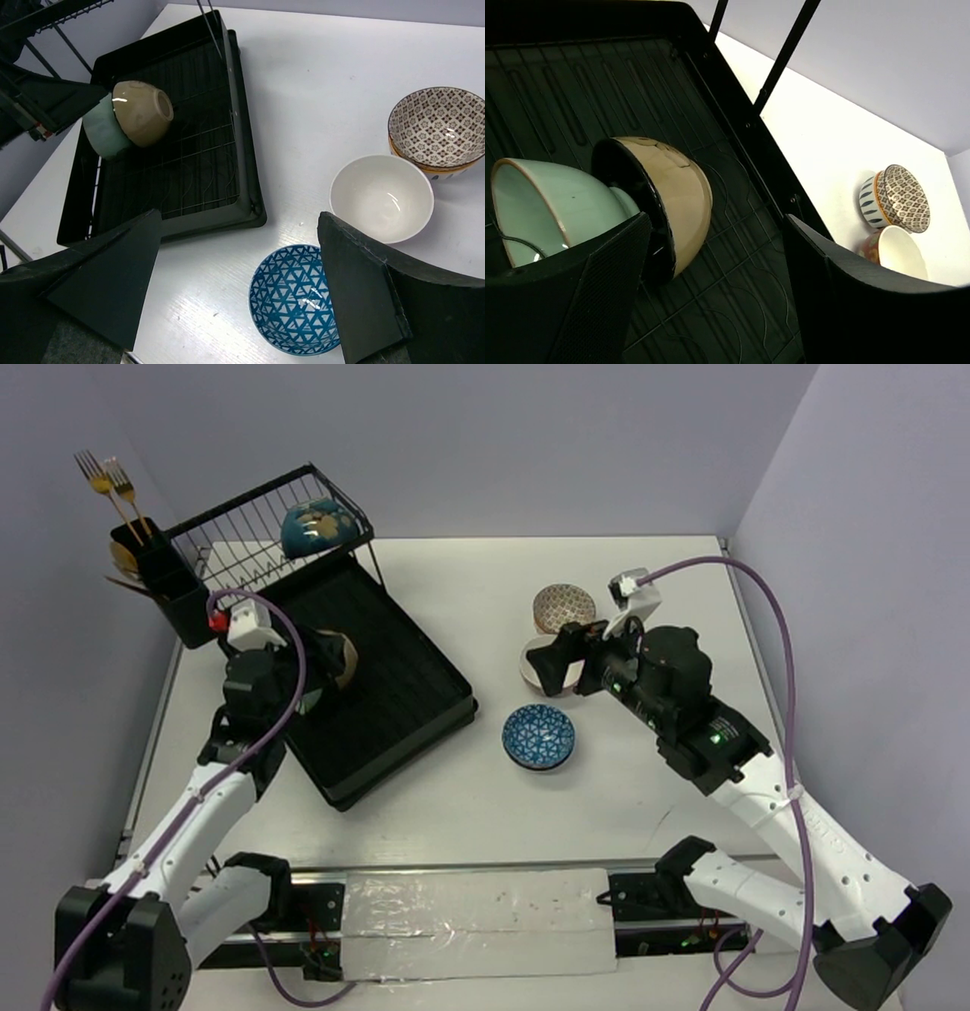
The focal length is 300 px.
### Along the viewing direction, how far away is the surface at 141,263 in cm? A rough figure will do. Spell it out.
Twelve centimetres.

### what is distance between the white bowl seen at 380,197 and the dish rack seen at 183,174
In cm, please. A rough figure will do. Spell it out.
Thirty-one centimetres.

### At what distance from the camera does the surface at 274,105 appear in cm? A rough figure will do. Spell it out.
Fifty-five centimetres.

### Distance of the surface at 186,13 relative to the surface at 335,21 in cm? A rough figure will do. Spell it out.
Forty centimetres.

